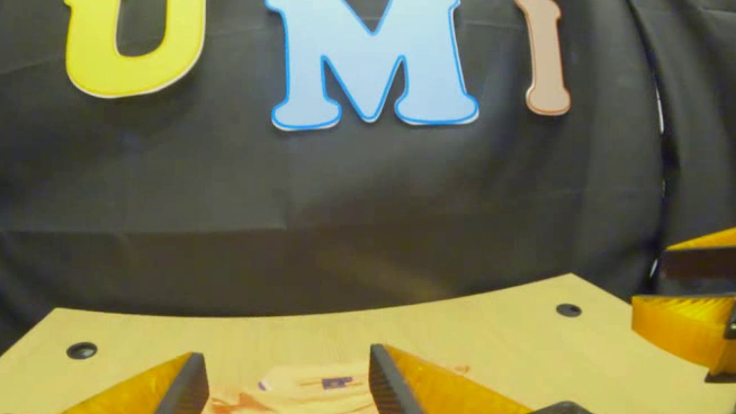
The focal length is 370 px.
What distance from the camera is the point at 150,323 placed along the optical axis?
20.23 inches

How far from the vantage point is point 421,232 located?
655 millimetres

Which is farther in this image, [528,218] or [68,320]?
[528,218]

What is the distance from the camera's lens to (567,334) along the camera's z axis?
0.510m

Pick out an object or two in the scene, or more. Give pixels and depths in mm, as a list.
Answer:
- pale wooden table [519,334]: 531 mm
- black cloth wall [239,197]: 576 mm

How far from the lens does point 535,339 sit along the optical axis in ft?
1.681

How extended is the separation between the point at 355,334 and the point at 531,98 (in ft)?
1.914

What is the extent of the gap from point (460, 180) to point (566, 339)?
374mm

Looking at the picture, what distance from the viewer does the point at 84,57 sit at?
45.4 centimetres

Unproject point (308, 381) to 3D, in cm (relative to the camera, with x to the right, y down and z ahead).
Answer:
(-6.4, 25.9, 41.4)

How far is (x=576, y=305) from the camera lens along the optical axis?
0.603 m

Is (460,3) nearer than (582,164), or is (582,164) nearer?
(460,3)

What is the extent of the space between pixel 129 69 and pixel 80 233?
37.8cm

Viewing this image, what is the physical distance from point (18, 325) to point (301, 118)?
91.0 centimetres

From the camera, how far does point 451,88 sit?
59.3 cm

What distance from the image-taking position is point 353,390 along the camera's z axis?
398mm

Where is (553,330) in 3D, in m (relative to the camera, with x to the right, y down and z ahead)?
(0.332, 0.235, 0.530)

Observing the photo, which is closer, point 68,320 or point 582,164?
point 68,320
